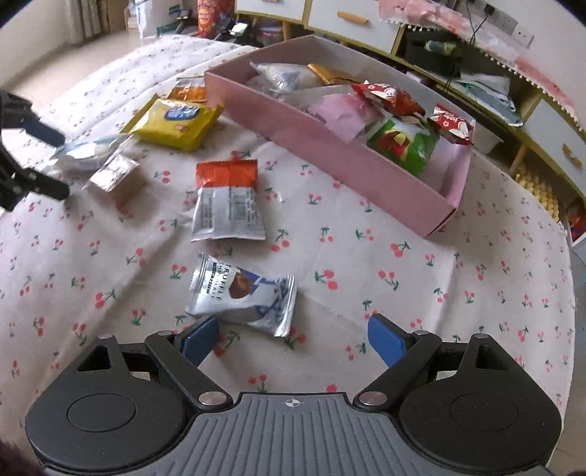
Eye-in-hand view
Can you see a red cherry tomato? no
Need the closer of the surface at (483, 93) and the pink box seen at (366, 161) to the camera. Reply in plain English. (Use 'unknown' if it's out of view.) Pretty sure it's the pink box seen at (366, 161).
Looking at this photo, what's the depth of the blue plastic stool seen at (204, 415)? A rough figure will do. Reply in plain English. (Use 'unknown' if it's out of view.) unknown
